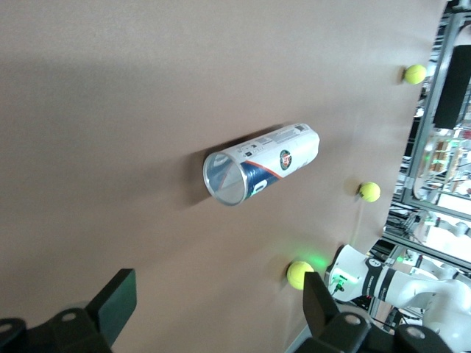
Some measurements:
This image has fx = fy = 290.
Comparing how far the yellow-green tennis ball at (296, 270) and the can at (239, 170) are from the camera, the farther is the yellow-green tennis ball.
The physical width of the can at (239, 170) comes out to 7.0 cm.
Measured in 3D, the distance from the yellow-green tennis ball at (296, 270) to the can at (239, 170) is 43.1 cm.
